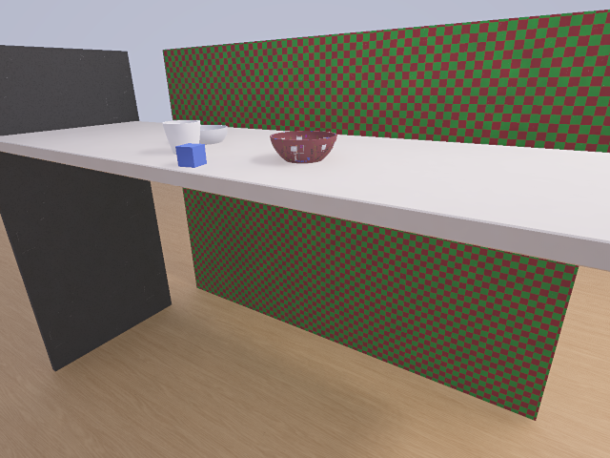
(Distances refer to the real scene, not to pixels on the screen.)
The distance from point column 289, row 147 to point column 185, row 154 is 7.2 inches.
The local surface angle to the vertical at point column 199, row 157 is 0°.
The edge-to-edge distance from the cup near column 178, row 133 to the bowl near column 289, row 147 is 6.9 inches.
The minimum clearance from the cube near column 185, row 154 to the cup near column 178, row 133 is 3.2 inches.
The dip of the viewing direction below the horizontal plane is 22°.
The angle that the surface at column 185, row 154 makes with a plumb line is 0°.
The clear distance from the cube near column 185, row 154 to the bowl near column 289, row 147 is 4.7 inches.
